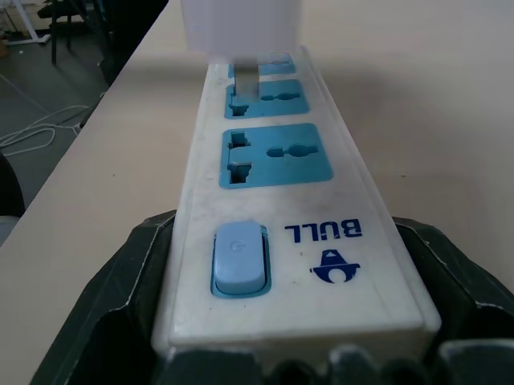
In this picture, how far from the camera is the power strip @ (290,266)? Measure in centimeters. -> Approx. 6.6 cm
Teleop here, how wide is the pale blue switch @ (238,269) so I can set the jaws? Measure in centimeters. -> Approx. 1.0 cm
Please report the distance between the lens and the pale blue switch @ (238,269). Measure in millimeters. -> Approx. 64 mm
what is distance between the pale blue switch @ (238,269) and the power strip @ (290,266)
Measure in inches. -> Approx. 0.4 in
